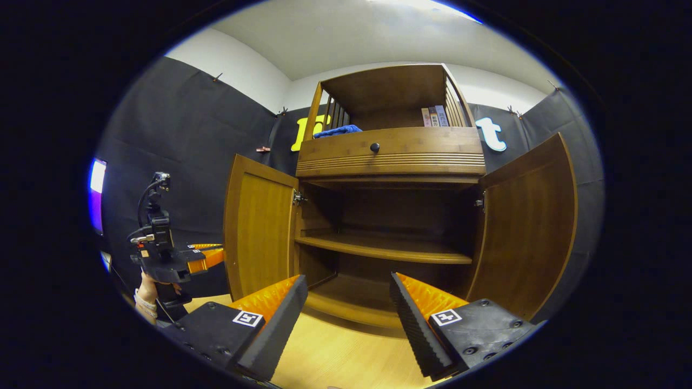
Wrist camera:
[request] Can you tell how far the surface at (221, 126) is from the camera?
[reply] 0.836 meters
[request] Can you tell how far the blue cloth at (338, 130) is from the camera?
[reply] 0.580 meters
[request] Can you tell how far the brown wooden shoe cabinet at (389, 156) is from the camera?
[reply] 0.440 meters
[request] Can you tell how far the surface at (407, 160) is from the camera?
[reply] 0.416 meters
